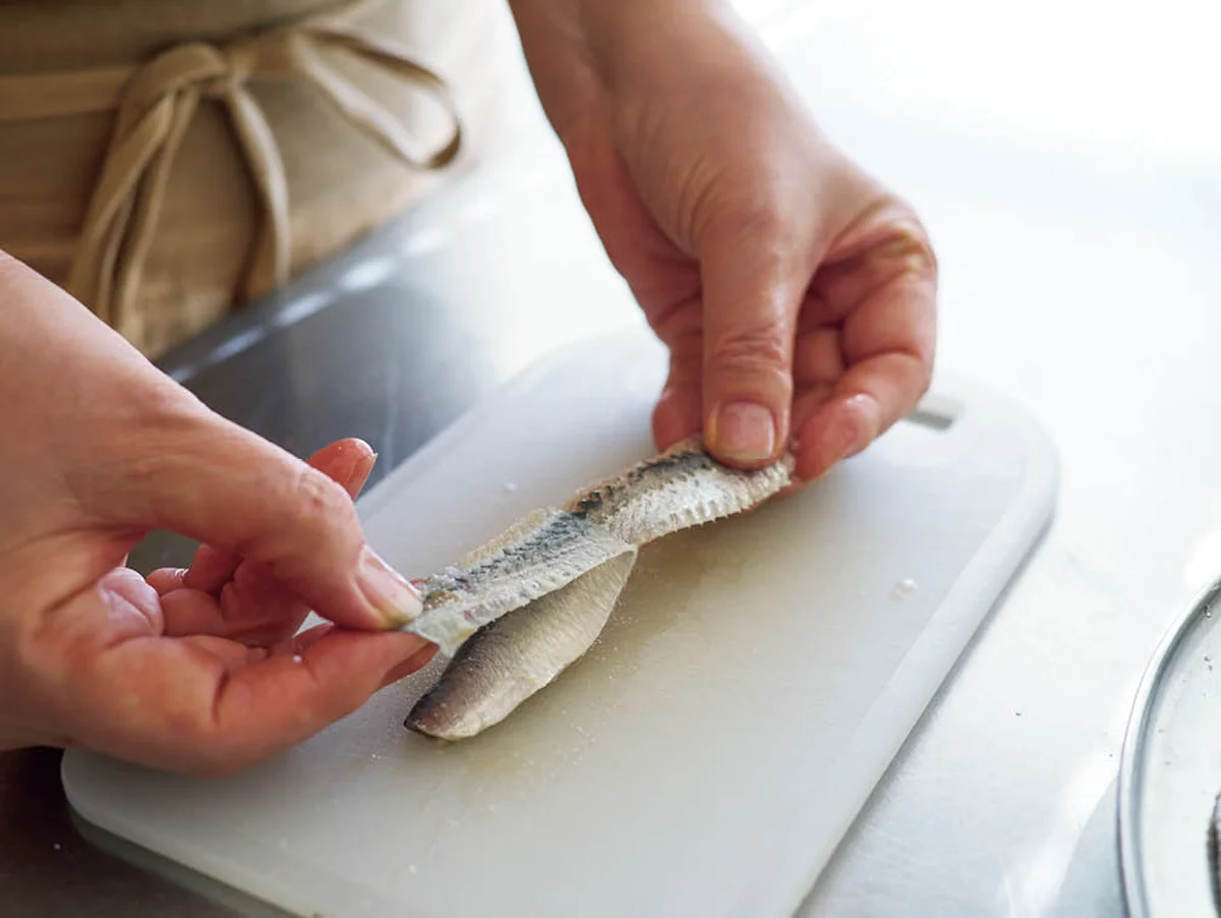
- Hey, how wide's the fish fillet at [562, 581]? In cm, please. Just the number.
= 3.2
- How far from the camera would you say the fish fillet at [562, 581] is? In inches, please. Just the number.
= 18.8
